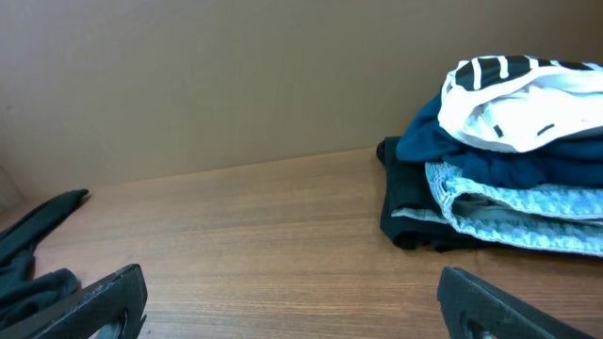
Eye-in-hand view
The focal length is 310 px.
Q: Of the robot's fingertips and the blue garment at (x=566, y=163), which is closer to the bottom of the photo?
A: the robot's fingertips
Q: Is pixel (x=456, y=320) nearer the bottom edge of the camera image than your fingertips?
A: yes
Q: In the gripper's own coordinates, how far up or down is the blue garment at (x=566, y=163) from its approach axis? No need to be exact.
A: 5 cm down
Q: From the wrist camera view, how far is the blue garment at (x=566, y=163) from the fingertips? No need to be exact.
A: 35 cm
